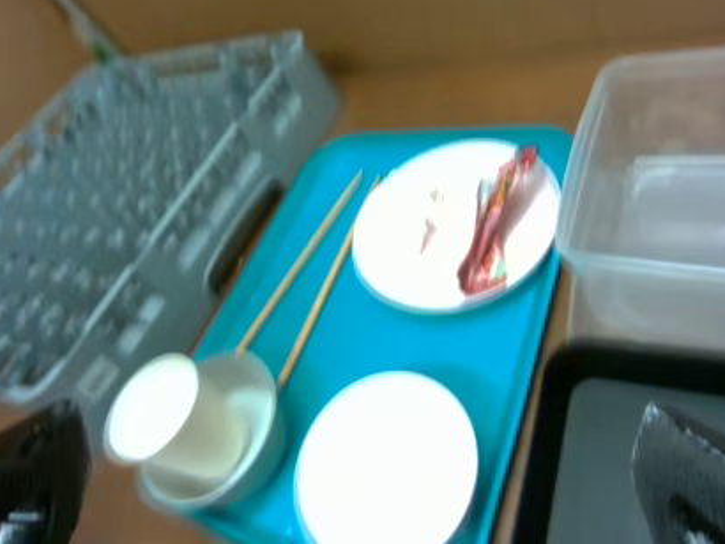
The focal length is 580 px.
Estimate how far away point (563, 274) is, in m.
0.448
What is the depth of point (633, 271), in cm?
32.1
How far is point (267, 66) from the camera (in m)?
0.755
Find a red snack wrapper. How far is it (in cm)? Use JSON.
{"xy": [483, 264], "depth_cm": 47.0}
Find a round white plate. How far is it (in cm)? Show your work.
Position in the image: (386, 476)
Endpoints: (299, 457), (476, 457)
Span in pixels = 476 - 299 = 177 px
True span ~ 11.9 cm
Depth = focal length * true span / span in pixels = 580 * 11.9 / 177 = 39.0 cm
